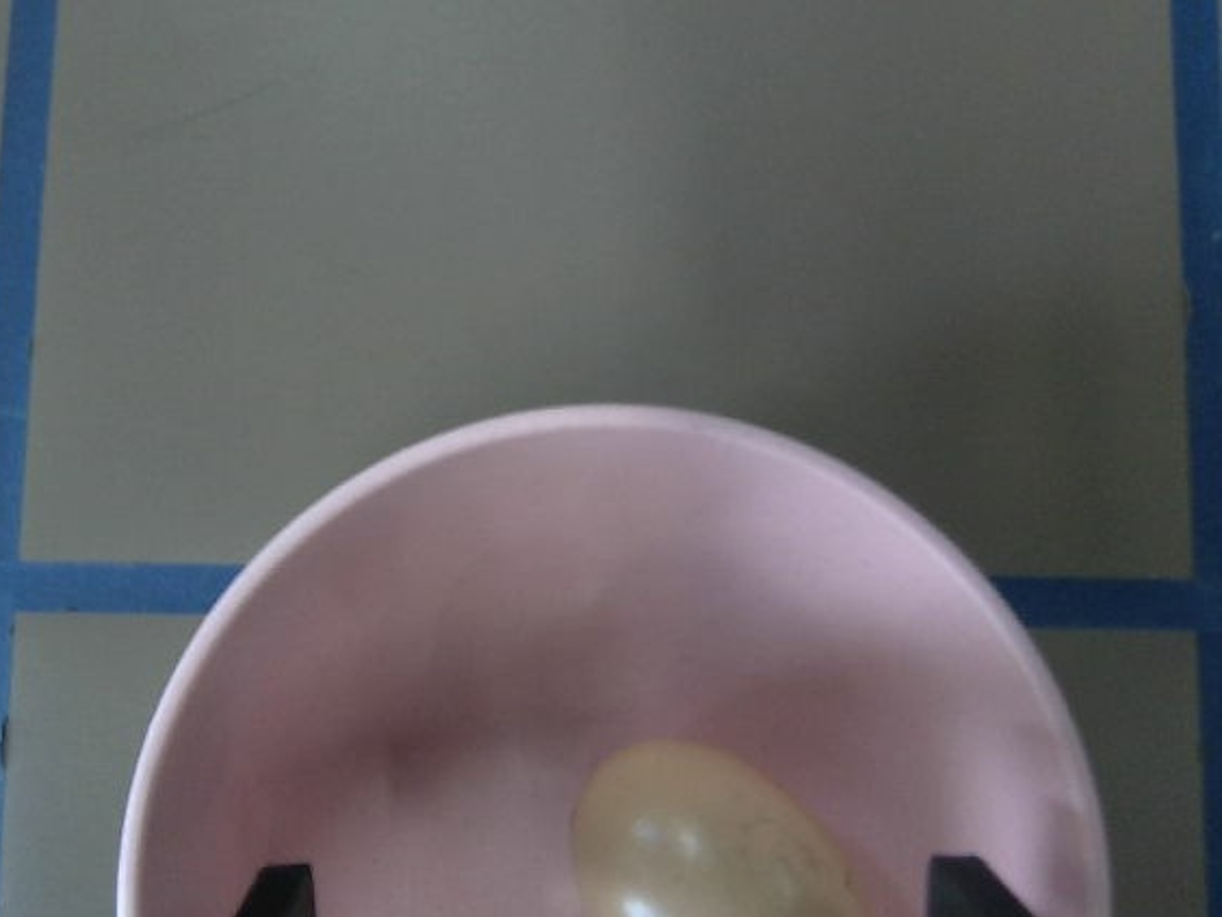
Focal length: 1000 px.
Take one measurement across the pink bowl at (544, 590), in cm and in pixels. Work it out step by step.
True span ≈ 12.7 cm
Opposite edges: (152, 722), (1069, 722)
Span in pixels = 1069 - 152 = 917 px
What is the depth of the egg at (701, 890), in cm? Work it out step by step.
True span ≈ 4.5 cm
Opposite edges: (579, 890), (852, 890)
Span in pixels = 852 - 579 = 273 px
Depth = focal length * true span / span in pixels = 1000 * 4.5 / 273 = 16.5 cm
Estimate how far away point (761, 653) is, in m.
0.18
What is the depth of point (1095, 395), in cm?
19.5
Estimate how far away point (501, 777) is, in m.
0.18
